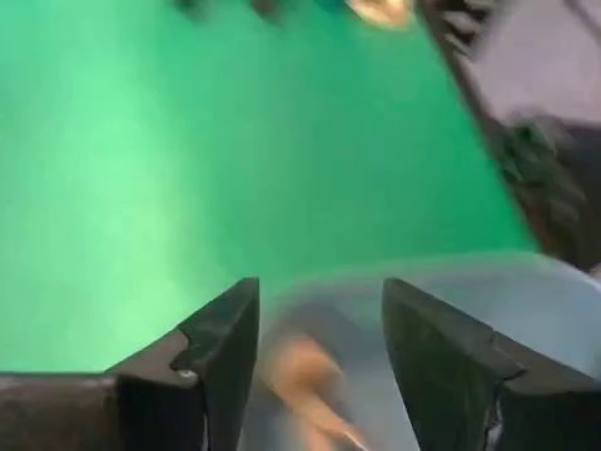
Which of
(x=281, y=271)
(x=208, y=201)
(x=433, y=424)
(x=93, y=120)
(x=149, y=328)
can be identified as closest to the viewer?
(x=433, y=424)

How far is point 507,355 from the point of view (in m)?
0.067

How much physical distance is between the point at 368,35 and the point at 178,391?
20.38 inches

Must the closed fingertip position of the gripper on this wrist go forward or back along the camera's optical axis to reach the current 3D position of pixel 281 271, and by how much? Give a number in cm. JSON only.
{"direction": "forward", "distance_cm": 19.9}

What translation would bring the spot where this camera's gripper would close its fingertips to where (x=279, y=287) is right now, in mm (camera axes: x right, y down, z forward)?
(-19, 26, 192)

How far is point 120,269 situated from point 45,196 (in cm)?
9.4

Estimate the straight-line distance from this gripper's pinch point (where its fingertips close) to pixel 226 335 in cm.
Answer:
4.2

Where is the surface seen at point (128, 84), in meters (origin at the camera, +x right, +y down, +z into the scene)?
(-0.171, -0.139, 0.391)

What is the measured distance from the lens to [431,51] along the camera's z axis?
495 millimetres

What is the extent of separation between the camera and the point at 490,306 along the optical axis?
19.7 centimetres

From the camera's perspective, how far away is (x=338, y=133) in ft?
1.306

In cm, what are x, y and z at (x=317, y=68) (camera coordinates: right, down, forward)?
(1.8, -17.2, 44.7)

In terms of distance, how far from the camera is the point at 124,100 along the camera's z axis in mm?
378

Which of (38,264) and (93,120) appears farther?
(93,120)

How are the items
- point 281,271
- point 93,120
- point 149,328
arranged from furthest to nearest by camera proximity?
1. point 93,120
2. point 281,271
3. point 149,328

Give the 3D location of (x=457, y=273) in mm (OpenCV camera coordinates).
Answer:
(71, 22, 187)

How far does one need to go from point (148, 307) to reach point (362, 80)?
32.4 cm

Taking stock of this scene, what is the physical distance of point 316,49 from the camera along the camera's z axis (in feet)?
1.525

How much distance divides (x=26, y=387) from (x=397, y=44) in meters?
0.532

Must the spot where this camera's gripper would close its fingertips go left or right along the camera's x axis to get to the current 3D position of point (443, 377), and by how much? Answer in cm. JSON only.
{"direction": "right", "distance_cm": 2.2}

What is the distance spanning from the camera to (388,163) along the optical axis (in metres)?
0.386

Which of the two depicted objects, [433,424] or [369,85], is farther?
[369,85]

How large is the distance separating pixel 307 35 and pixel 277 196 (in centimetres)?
23.8

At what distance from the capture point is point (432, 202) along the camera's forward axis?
0.369m

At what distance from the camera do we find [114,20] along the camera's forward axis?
441 millimetres

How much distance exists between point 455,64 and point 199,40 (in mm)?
299

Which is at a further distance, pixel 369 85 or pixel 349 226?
pixel 369 85
